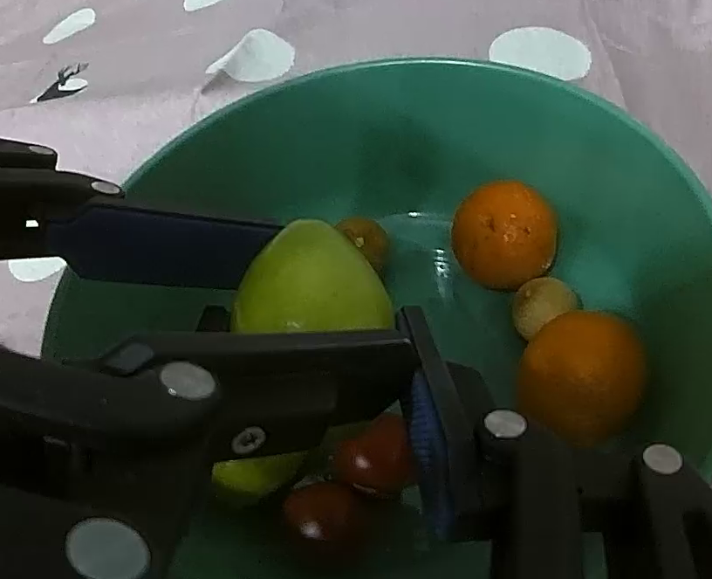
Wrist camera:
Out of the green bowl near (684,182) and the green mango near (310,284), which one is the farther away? I think the green bowl.
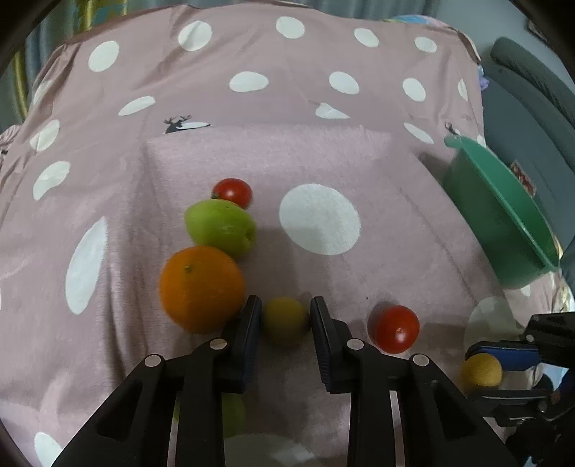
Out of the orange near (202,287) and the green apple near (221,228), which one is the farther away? I think the green apple.
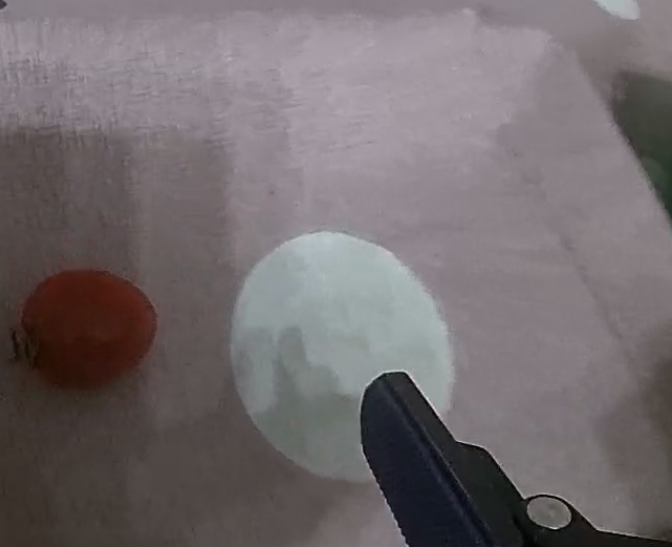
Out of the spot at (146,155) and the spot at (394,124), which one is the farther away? I think the spot at (394,124).
